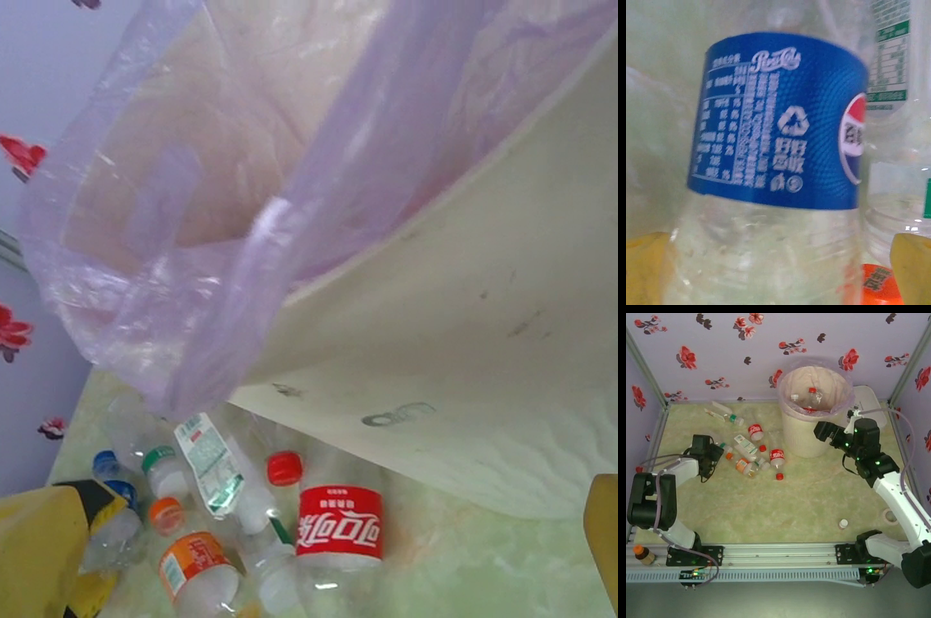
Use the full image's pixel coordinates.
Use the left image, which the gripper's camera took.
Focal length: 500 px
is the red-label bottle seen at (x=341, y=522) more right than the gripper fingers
Yep
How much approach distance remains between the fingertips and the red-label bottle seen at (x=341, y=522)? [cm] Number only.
18
